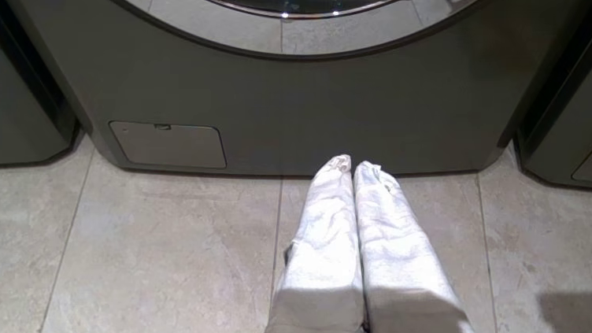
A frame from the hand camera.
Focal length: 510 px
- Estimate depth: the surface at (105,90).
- 69.5 cm
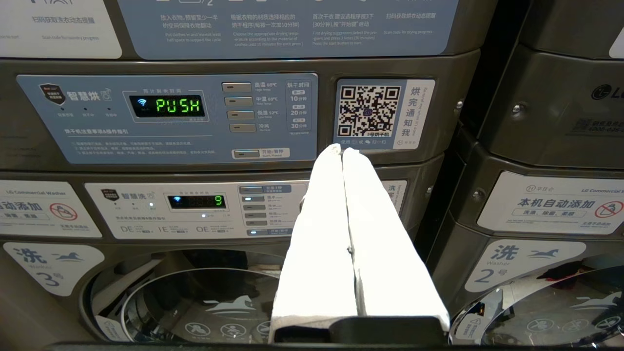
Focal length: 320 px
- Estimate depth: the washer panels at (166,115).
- 32.6 cm
